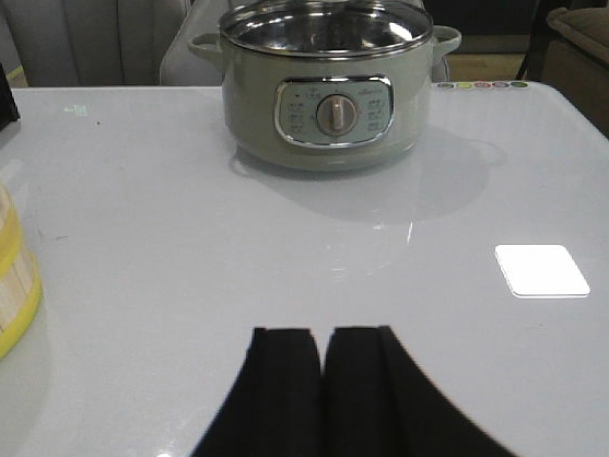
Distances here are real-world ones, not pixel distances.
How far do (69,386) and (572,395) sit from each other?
0.338 meters

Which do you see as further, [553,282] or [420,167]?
[420,167]

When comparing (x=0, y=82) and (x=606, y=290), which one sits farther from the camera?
(x=0, y=82)

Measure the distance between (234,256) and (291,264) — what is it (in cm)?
5.4

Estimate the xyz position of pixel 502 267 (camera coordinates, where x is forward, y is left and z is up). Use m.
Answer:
(0.463, -0.171, -0.033)

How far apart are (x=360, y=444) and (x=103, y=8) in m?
1.566

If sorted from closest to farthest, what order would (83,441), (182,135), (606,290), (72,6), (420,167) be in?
(83,441), (606,290), (420,167), (182,135), (72,6)

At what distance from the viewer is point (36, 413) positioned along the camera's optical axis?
360 mm

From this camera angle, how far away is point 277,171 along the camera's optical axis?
62.0cm

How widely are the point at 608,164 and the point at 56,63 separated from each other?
4.444ft

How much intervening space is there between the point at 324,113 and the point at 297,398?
17.99 inches

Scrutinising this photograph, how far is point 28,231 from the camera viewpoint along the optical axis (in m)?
0.531

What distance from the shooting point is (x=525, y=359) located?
0.379m

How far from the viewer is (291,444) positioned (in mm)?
83

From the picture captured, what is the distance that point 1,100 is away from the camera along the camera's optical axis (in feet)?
2.335

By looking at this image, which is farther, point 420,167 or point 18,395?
point 420,167

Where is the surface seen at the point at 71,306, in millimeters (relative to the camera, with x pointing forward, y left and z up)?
(442, 188, -63)

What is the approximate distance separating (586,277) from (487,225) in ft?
0.327

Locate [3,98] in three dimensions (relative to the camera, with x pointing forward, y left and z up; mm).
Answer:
(714, 391, 169)

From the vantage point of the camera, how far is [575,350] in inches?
15.23

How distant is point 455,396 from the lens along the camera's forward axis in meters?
0.354

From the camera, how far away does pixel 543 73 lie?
160.5cm

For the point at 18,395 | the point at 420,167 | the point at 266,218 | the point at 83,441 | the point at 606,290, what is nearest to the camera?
the point at 83,441
